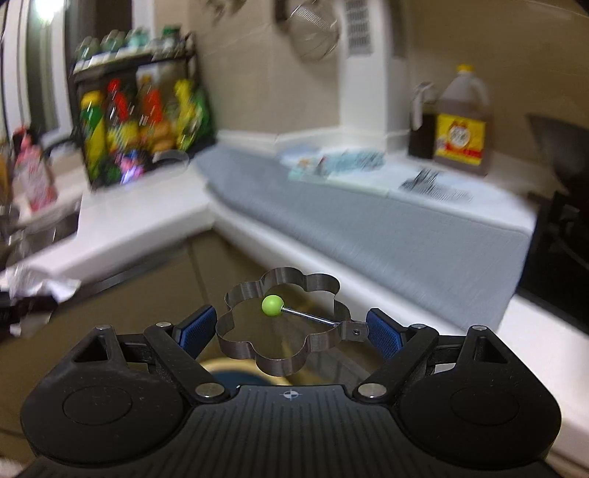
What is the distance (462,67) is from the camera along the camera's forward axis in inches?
16.70

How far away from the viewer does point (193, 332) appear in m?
0.104

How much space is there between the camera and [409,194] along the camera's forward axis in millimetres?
372

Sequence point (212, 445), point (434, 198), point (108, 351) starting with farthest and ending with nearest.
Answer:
point (434, 198), point (108, 351), point (212, 445)

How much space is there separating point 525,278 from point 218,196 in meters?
0.396

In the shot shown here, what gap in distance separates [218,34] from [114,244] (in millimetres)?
620

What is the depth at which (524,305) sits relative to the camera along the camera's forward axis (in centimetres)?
17.9

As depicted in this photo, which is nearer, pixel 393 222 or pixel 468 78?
pixel 393 222

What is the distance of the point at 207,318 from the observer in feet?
0.381

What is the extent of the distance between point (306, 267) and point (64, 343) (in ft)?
1.271

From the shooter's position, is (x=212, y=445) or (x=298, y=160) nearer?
(x=212, y=445)

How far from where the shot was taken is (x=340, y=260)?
0.243 meters

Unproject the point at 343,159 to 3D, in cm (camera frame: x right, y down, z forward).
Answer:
(9.3, -15.4, 48.0)

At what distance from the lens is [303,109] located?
595 millimetres

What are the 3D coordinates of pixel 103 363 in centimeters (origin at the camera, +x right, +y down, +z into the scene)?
(-5.2, 3.3, 5.8)

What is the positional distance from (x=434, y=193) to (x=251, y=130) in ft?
1.500

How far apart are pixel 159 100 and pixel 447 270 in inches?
30.65

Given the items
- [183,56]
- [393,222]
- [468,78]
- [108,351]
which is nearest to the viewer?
[108,351]

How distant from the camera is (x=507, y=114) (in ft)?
1.466

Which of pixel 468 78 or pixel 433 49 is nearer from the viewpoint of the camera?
pixel 468 78

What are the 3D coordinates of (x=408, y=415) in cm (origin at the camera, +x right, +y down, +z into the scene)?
(2.4, 3.5, 4.6)

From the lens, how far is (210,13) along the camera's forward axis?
0.558m

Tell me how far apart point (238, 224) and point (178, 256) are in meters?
0.150
